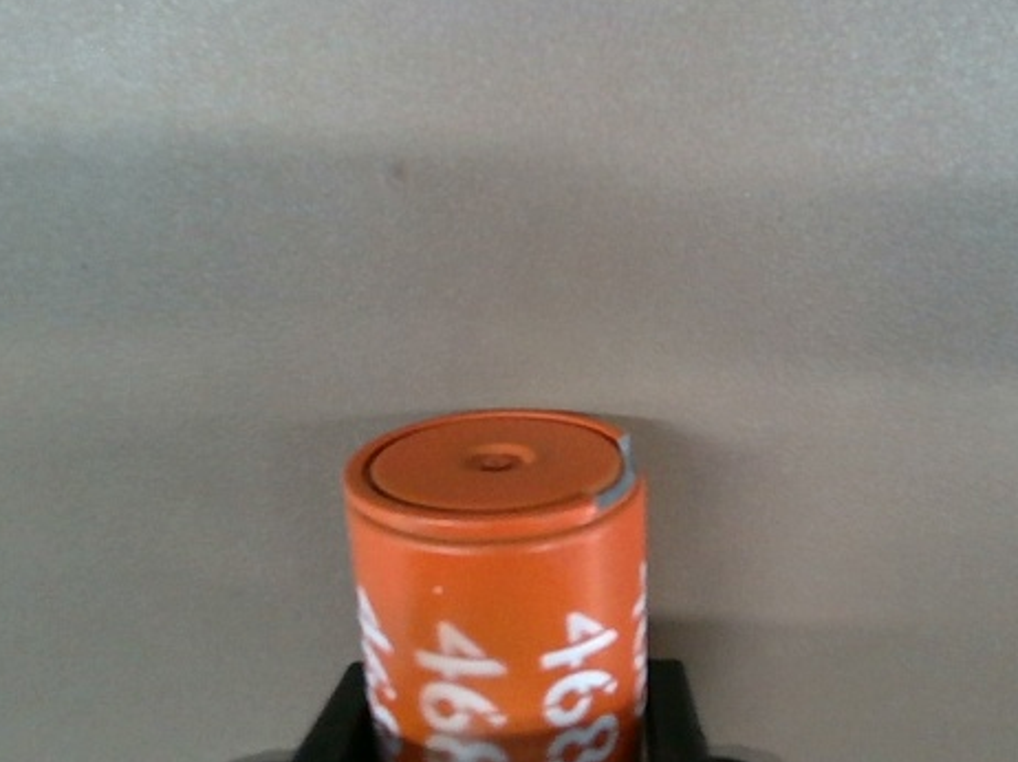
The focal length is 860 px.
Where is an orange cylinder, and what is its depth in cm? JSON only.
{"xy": [499, 523], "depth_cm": 11.3}
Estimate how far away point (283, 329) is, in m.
0.146
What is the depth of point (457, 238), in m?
0.140
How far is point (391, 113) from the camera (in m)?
0.135
